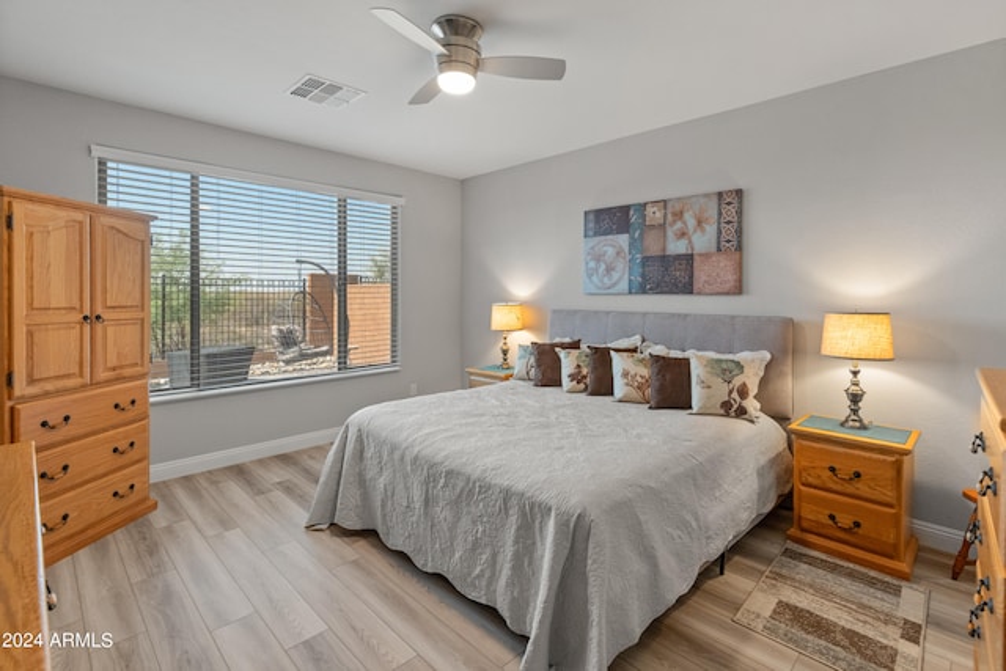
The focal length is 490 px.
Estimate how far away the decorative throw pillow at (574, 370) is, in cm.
359.6
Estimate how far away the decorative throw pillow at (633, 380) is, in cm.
324.6
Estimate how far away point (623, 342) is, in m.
3.684
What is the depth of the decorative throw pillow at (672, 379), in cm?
303.3
